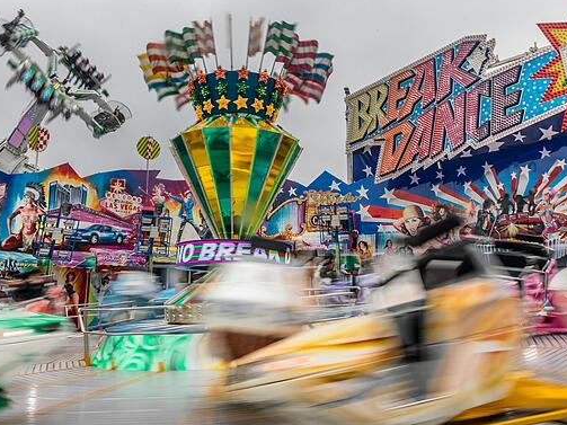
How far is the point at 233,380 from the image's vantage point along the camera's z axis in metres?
3.60

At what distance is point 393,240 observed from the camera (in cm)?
369

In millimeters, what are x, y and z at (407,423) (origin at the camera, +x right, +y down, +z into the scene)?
(595, 1013, 2769)

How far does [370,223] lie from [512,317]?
2297 cm

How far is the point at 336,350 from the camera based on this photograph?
309 cm

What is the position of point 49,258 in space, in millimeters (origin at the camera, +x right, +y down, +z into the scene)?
(-10410, 2047, 25125)

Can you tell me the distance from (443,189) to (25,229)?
18.8m

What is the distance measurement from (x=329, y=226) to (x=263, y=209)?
445 inches

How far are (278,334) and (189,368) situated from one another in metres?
4.28

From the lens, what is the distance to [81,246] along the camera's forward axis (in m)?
26.6

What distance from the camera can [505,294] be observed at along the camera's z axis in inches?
125

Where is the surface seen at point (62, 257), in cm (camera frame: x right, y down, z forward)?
(-994, 202, 2546)

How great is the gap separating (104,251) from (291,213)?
1006 cm

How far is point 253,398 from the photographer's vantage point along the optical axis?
10.6ft

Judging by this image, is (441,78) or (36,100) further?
(36,100)

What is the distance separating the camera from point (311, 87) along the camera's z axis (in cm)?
1775

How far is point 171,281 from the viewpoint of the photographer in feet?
82.9

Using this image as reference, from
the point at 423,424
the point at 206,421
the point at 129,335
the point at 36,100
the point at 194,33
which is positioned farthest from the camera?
the point at 36,100

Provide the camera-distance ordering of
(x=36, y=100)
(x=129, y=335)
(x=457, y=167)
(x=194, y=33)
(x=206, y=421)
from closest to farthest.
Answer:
(x=206, y=421), (x=129, y=335), (x=194, y=33), (x=457, y=167), (x=36, y=100)

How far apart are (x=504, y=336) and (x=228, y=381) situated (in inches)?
69.1

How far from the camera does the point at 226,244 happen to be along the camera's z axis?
13.3 metres

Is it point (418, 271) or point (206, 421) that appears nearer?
point (418, 271)

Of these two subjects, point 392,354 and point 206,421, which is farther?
point 206,421
